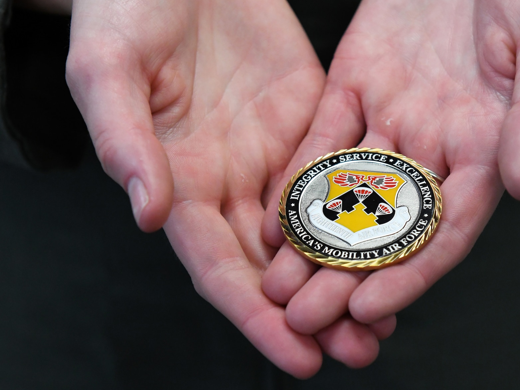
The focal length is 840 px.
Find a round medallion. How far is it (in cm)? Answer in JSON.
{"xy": [360, 209], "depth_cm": 23.5}
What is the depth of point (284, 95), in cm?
26.4
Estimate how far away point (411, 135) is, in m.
0.248
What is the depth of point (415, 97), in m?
0.256
